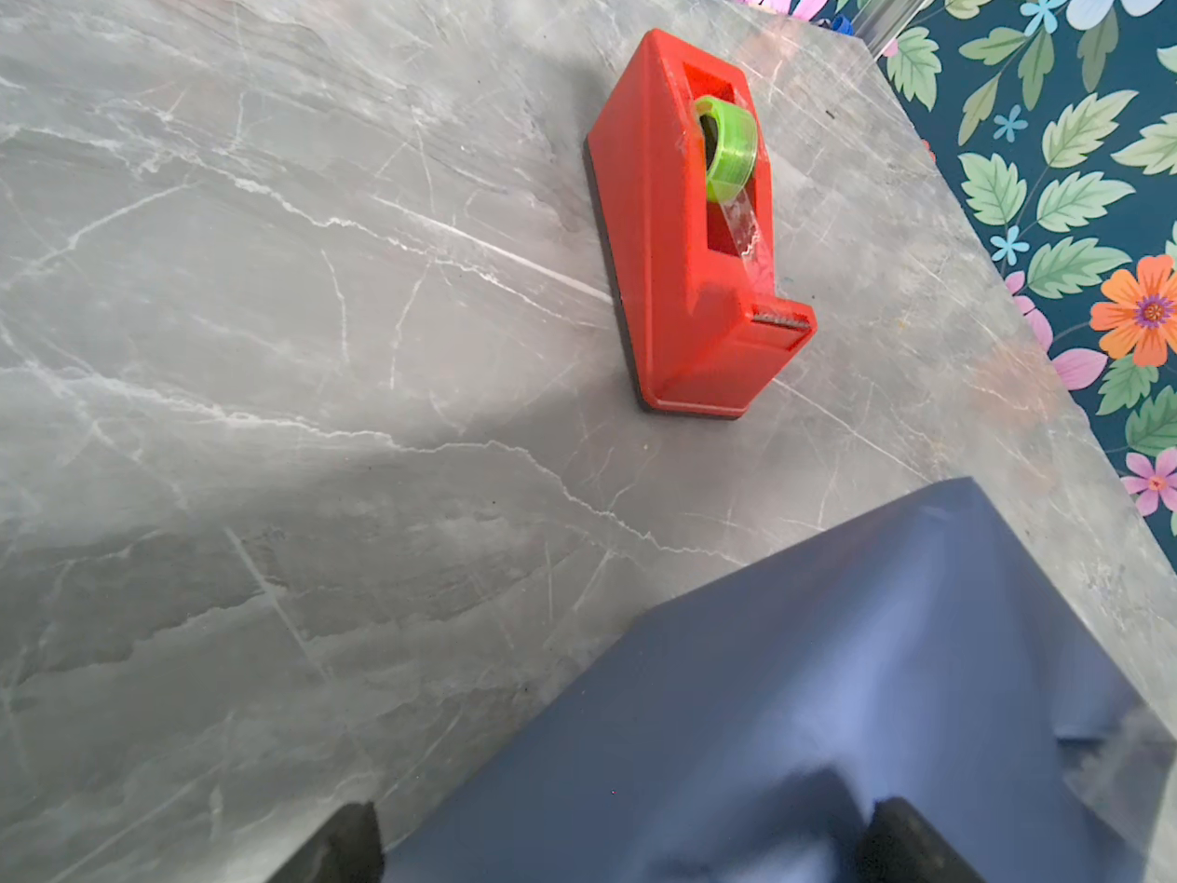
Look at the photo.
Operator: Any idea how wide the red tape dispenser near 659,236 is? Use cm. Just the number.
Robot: 7.8
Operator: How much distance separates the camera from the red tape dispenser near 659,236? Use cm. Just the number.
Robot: 27.4
